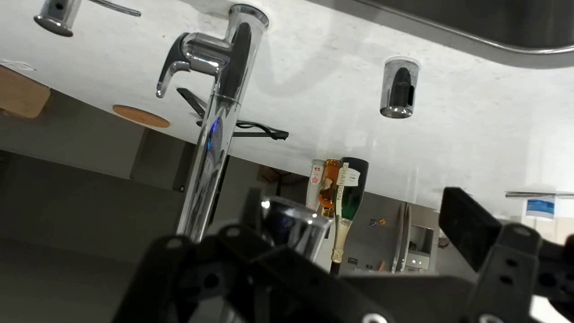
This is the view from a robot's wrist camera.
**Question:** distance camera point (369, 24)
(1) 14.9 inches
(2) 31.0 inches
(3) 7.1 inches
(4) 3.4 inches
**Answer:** 1

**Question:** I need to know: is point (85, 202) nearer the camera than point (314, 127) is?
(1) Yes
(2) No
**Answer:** 2

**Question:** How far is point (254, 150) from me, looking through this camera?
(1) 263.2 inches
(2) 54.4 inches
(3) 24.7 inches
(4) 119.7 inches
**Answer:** 2

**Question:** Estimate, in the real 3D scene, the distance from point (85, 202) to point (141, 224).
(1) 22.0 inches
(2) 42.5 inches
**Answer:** 2

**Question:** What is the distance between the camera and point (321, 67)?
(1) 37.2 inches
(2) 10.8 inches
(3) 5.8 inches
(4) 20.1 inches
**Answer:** 4

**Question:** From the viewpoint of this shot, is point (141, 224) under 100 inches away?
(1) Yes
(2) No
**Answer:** 2

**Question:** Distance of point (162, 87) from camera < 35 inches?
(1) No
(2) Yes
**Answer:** 2

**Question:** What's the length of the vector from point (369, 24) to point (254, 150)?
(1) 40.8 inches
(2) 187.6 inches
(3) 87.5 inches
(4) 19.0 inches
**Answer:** 1

